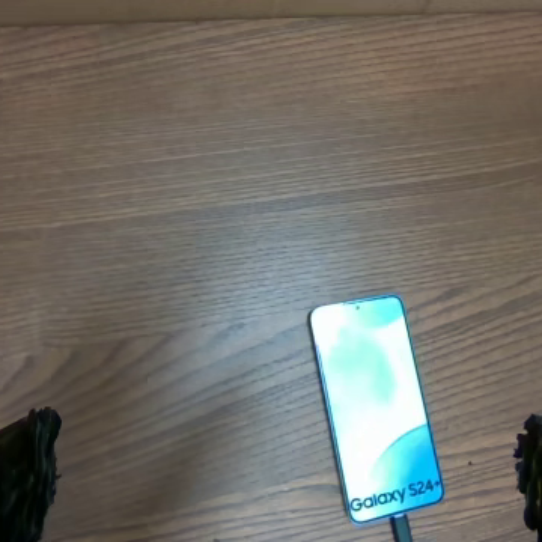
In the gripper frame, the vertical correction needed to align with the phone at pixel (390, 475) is 0.22 m down.
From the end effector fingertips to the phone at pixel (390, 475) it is 0.29 m.
